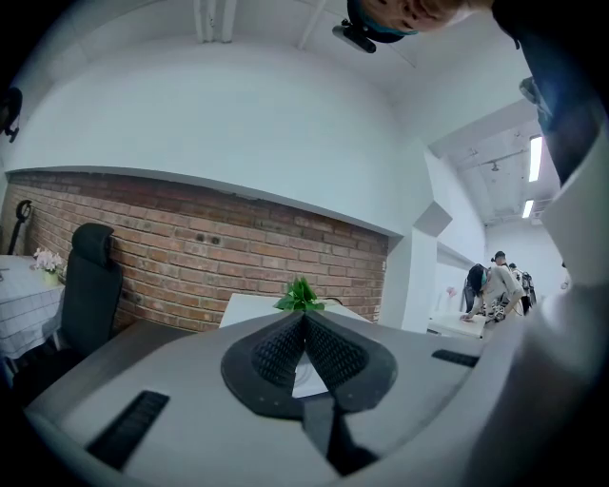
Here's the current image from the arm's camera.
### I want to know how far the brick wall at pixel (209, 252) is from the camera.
Approximately 55.5 cm.

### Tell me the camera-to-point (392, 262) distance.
Approximately 88.0 cm.

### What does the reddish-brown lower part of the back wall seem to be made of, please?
Bricks and mortar

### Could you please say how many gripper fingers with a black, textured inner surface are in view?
There are two textured black gripper fingers.

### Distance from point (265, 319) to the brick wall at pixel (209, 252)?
Approximately 59.9 cm.

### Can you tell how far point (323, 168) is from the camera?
Approximately 63.9 cm.

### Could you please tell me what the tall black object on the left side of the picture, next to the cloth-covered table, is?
It is a black office chair with a headrest.

